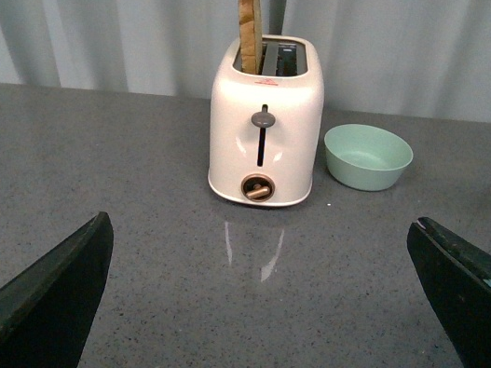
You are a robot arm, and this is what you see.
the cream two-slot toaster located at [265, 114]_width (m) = 0.119
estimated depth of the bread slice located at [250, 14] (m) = 0.411
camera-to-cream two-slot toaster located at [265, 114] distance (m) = 0.367
